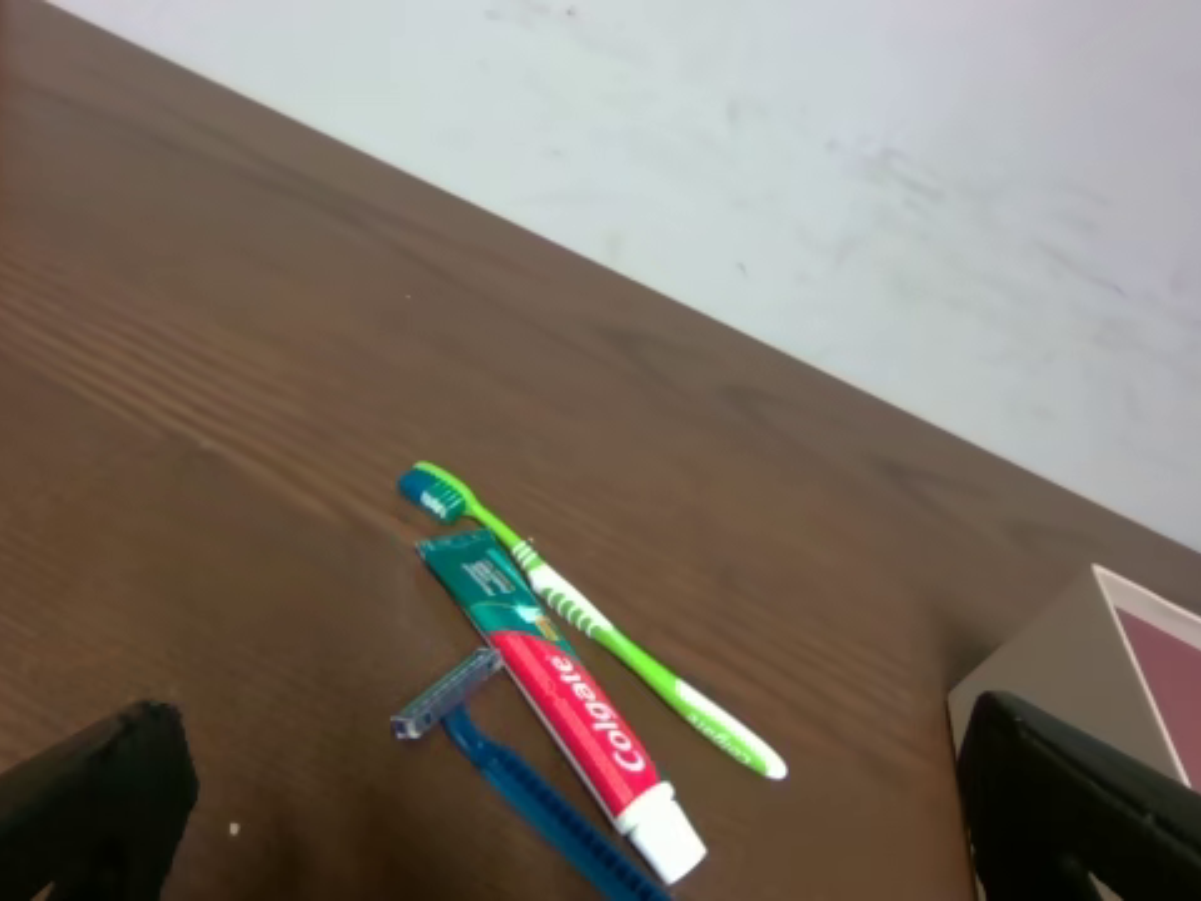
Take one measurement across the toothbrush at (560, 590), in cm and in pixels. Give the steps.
Actual size ≈ 18.4 cm
Edge pixels: (411, 471), (786, 771)
Size in the image = √((786 − 411)² + (771 − 471)²) = 480 px
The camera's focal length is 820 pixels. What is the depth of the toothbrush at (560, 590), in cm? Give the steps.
Depth = focal length × actual size ÷ size in the image = 820 × 18.4 ÷ 480 = 31.4 cm
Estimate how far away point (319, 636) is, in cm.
27.1
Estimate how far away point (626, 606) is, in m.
0.337
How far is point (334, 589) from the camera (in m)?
0.288
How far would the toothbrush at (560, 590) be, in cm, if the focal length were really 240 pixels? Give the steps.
Depth = focal length × actual size ÷ size in the image = 240 × 18.4 ÷ 480 = 9.2 cm
